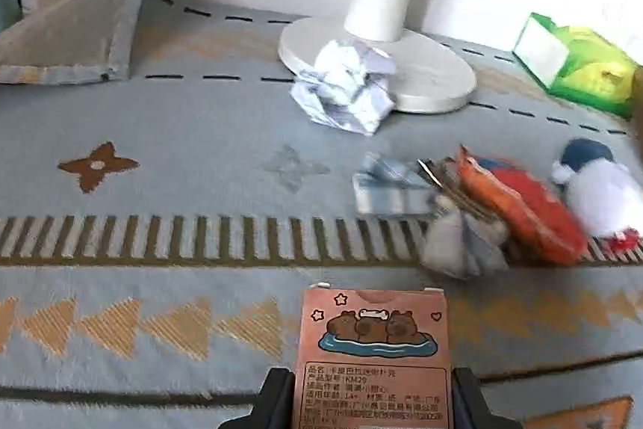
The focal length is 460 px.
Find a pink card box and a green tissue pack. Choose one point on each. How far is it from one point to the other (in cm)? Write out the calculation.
Pink card box: at (373, 383), depth ≈ 10.7 cm
Green tissue pack: at (580, 63), depth ≈ 37.4 cm
Offset across the image ≈ 29.7 cm
Depth offset = 37.4 - 10.7 = 26.7 cm
Straight-line distance = √(offset across the image² + depth offset²) = √(29.7² + 26.7²) = 39.9 cm
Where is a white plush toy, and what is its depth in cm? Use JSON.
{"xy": [603, 196], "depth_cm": 23.3}
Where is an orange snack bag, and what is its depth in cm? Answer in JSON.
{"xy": [529, 213], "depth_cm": 20.8}
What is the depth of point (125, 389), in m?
0.130
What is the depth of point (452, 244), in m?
0.198
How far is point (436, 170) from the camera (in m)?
0.233
